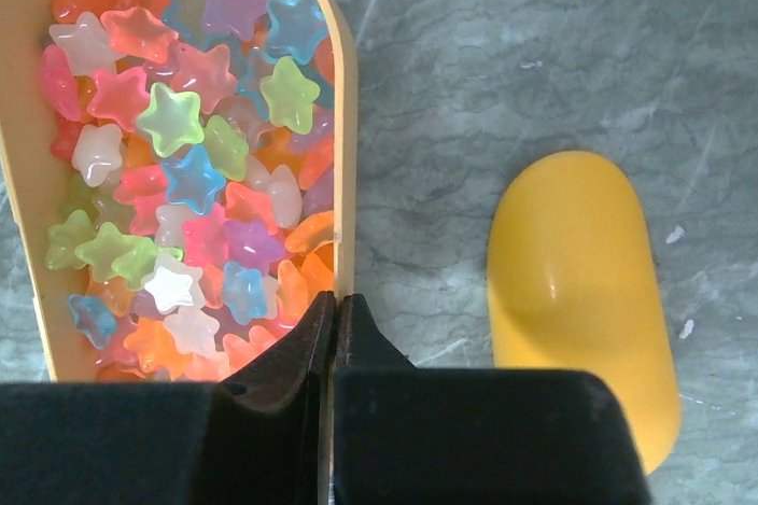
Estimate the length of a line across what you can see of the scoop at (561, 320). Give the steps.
Actual size ≈ 5.7 cm
Edge pixels: (491, 335), (660, 301)
Apparent size = √((660 − 491)² + (335 − 301)²) = 172 px
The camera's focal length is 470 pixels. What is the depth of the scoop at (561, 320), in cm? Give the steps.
Distance = focal length × actual size ÷ apparent size = 470 × 5.7 ÷ 172 = 15.6 cm
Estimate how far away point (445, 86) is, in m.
0.157
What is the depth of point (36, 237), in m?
0.147
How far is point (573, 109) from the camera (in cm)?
15.5
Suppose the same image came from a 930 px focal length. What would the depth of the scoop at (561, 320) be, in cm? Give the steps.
Distance = focal length × actual size ÷ apparent size = 930 × 5.7 ÷ 172 = 30.8 cm
